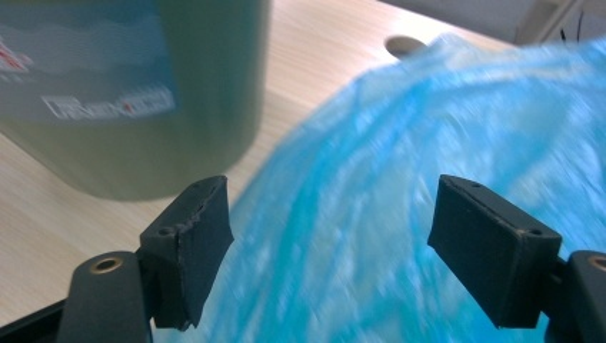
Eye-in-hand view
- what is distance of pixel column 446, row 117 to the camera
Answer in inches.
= 10
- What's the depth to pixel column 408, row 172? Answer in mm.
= 216
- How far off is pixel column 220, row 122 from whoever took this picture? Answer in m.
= 0.18
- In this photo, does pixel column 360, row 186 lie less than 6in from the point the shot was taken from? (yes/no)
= No
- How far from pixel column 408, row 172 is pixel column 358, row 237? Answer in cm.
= 6
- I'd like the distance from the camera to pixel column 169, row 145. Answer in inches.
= 7
